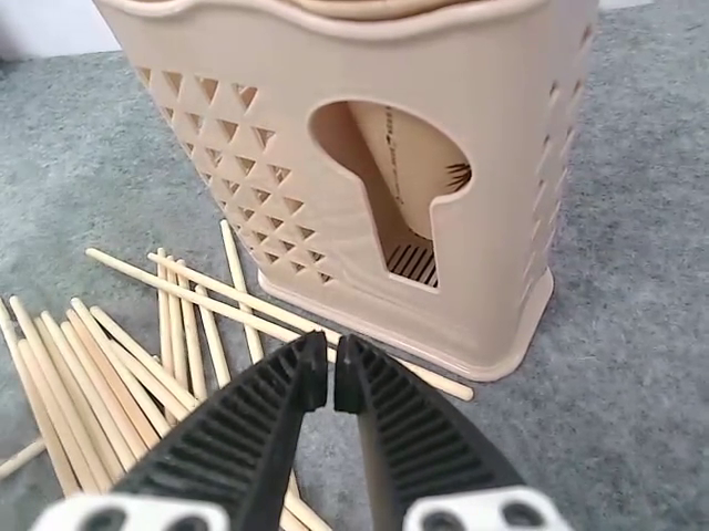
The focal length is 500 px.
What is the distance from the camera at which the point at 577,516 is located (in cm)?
17.5

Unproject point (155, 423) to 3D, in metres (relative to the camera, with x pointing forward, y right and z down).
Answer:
(0.223, -0.093, 0.070)

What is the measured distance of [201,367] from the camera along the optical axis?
24.0cm

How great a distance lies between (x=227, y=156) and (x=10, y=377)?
0.19 m

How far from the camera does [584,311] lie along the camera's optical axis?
0.732ft

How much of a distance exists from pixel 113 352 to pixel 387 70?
0.21 meters

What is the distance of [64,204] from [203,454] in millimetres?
332

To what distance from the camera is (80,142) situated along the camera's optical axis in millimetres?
402

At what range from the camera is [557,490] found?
0.592 ft

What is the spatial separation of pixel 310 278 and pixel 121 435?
0.11 metres

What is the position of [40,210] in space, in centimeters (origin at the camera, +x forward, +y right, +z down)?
(35.2, -22.9, -3.9)

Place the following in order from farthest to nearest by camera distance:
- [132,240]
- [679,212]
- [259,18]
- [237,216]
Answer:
[132,240], [679,212], [237,216], [259,18]

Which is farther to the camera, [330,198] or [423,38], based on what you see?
[330,198]

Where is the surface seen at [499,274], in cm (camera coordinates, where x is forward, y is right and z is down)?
(15.9, 4.3, 0.3)

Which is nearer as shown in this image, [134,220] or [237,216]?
[237,216]

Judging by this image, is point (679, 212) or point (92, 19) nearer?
point (679, 212)

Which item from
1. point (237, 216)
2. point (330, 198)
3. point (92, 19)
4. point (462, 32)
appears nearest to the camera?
point (462, 32)

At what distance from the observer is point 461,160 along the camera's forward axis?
0.13 metres

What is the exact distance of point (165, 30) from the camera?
14.2 centimetres

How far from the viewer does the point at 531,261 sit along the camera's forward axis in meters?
0.17

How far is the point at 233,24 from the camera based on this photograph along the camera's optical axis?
0.12 metres

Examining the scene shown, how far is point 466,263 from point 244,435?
90mm

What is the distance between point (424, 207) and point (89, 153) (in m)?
0.34
